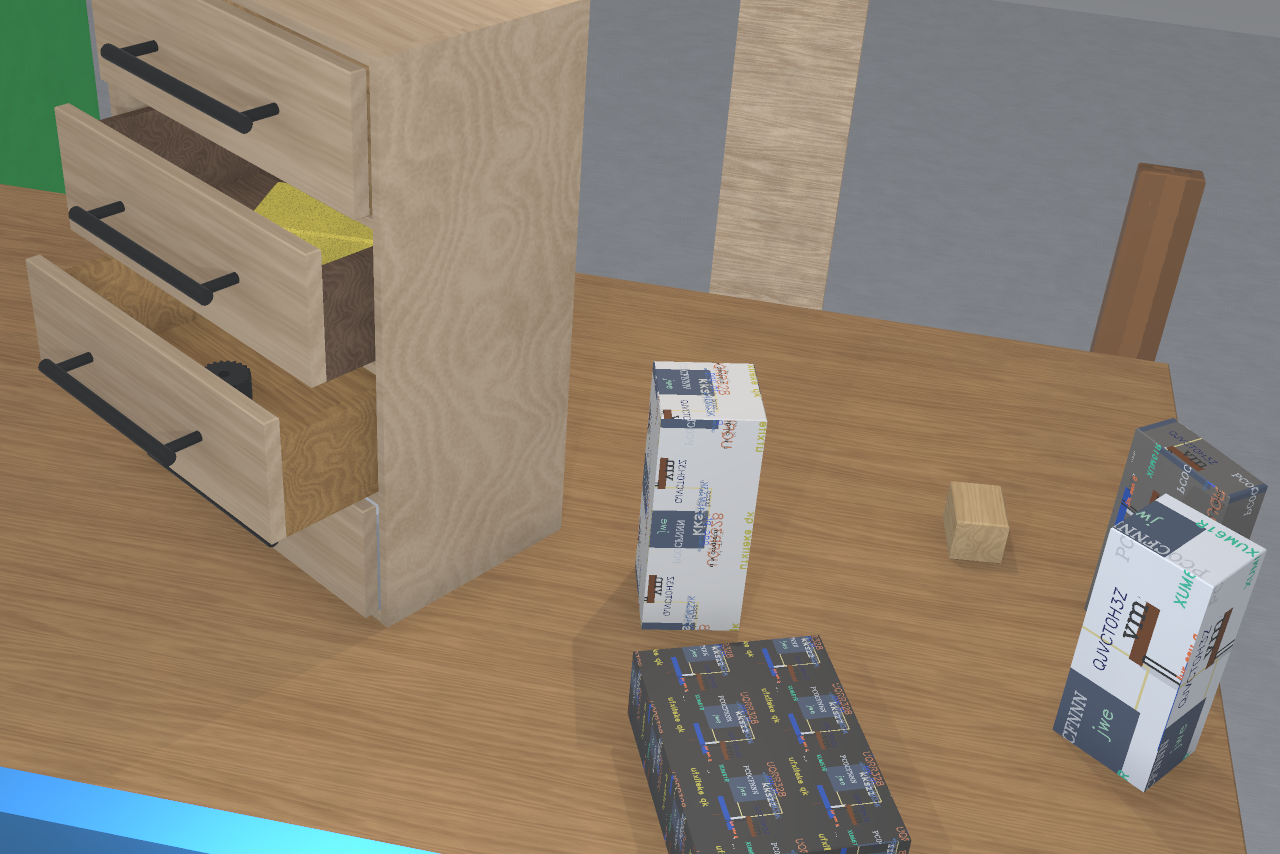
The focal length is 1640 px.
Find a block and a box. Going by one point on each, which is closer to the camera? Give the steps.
Block: pixel (975, 522), depth ≈ 130.9 cm
Box: pixel (698, 494), depth ≈ 116.3 cm
Comparison: 116.3 < 130.9
Closer to the camera: box
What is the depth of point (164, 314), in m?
1.302
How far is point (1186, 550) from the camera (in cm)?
105.5
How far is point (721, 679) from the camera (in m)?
1.104
